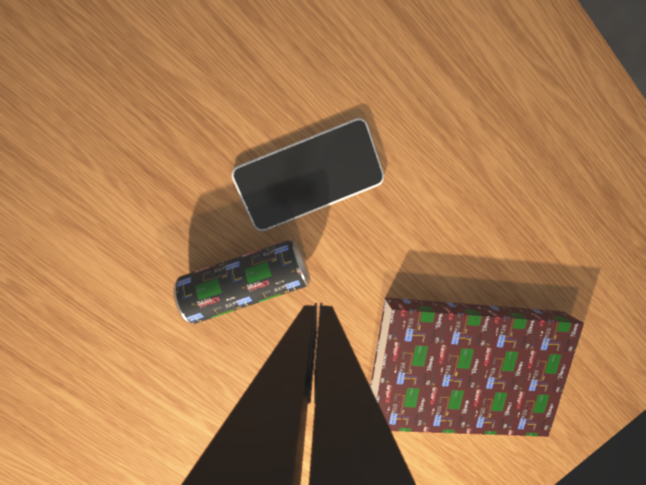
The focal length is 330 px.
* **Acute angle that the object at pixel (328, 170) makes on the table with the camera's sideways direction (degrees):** 21
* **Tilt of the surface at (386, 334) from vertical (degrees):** 1
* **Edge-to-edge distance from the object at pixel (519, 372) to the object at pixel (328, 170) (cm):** 12.9
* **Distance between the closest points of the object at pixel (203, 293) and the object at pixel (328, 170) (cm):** 1.9
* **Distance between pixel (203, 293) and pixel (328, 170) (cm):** 17.9
